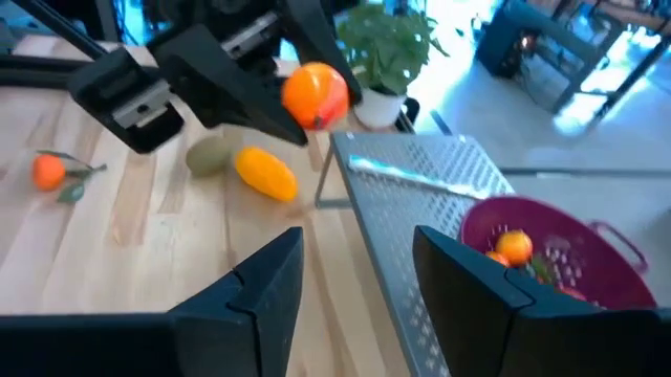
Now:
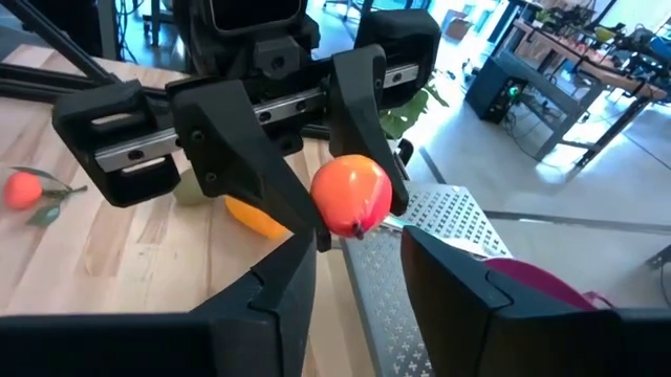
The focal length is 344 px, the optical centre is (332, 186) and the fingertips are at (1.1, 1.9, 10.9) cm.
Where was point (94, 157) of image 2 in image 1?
[113, 118]
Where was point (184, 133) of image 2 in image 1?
[174, 81]
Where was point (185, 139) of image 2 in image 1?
[176, 86]
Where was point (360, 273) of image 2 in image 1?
[373, 233]
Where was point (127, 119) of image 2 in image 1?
[126, 81]
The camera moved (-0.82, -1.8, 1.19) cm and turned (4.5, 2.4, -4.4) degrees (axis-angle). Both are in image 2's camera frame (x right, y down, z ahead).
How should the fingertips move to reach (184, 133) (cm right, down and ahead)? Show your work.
Same point in image 1: (174, 81)
Lens distortion: small
With the camera's turn undone = (174, 81) rotated by (-4.5, -2.4, 4.4) degrees = (167, 96)
Shift in y = 96 - 133 = -37 px
Pixels from centre = 96 - 186 = -90 px
Depth = (focal length * move down - pixels from centre * move ahead) / shift = (344 * (-1.8) - (-90) * 1.19) / (-37) = (-619.2 - (-107.1)) / (-37) = -512.1 / (-37) = 13.8 cm
Right of the camera = (x - centre x) * depth / focal length = (184 - 332) * 13.8 / 344 = -5.9 cm
Down from the camera = (y - centre y) * depth / focal length = (133 - 186) * 13.8 / 344 = -2.1 cm
Offset = (right, down, depth) - fingertips = (-5.9, -2.1, 13.8) - (1.1, 1.9, 10.9) = (-7.0, -4.0, 2.9) cm
Is that point where the fingertips would close? no
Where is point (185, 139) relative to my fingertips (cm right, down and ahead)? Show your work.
Same point in image 1: (176, 86)
Lens distortion: small
With the camera's turn undone = (176, 86) rotated by (-4.5, -2.4, 4.4) degrees = (169, 101)
Shift in y = 101 - 139 = -38 px
Pixels from centre = 101 - 186 = -85 px
Depth = (focal length * move down - pixels from centre * move ahead) / shift = (344 * (-1.8) - (-85) * 1.19) / (-38) = (-619.2 - (-101.15)) / (-38) = -518.05 / (-38) = 13.6 cm
Right of the camera = (x - centre x) * depth / focal length = (185 - 332) * 13.6 / 344 = -5.8 cm
Down from the camera = (y - centre y) * depth / focal length = (139 - 186) * 13.6 / 344 = -1.9 cm
Offset = (right, down, depth) - fingertips = (-5.8, -1.9, 13.6) - (1.1, 1.9, 10.9) = (-6.9, -3.8, 2.7) cm
Is that point where the fingertips would close? no
